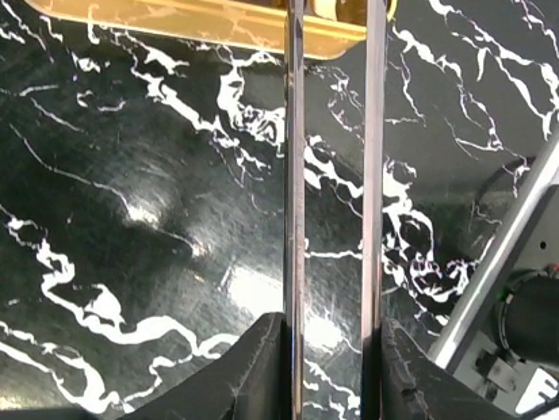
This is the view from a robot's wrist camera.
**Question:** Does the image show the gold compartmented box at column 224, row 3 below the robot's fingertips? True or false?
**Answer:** false

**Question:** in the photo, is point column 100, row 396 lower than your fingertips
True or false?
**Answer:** true

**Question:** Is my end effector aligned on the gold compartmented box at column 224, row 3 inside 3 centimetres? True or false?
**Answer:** false

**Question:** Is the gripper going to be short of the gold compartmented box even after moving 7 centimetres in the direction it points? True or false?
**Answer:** true

